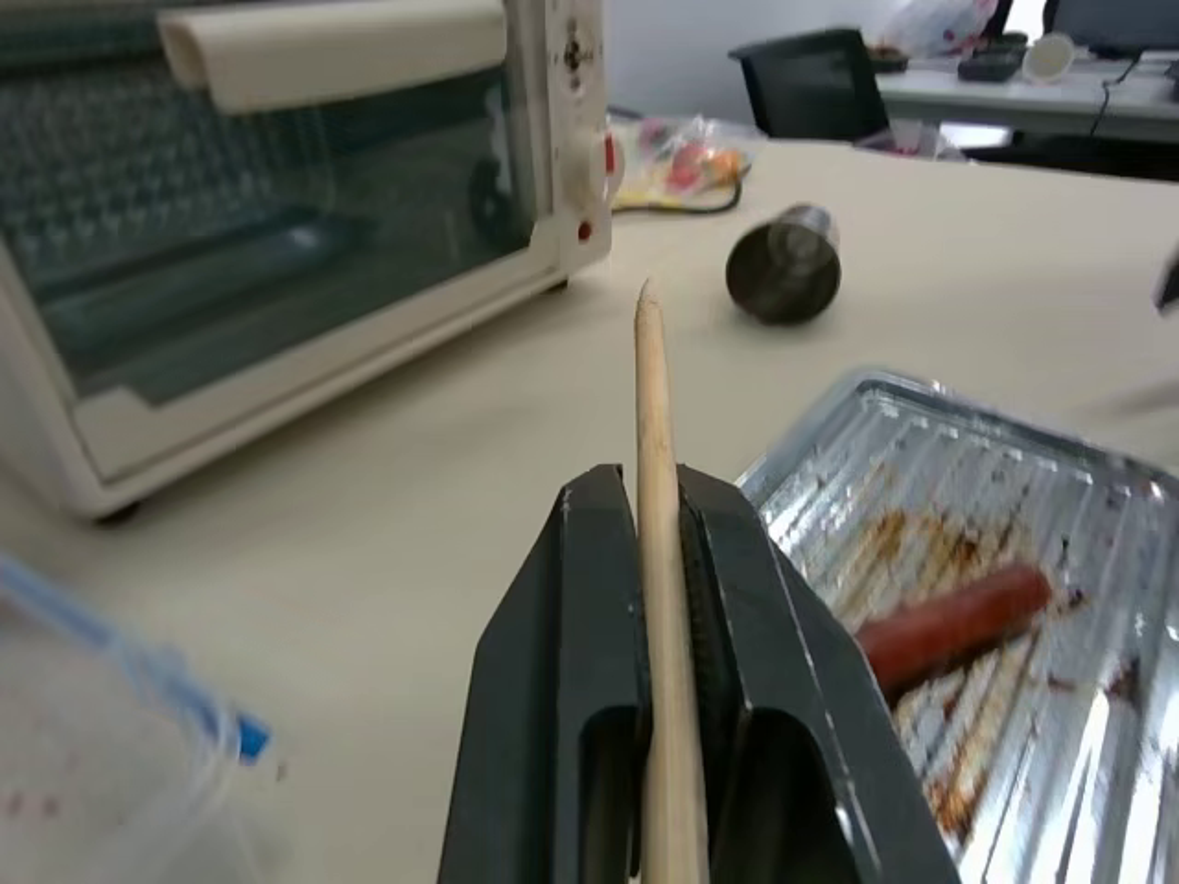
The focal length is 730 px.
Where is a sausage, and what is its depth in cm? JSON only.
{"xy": [927, 636], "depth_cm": 21.6}
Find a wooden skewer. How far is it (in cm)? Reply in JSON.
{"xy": [673, 787], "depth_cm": 6.0}
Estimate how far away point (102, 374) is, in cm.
25.8
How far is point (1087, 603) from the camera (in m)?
0.243
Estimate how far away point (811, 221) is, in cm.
41.4
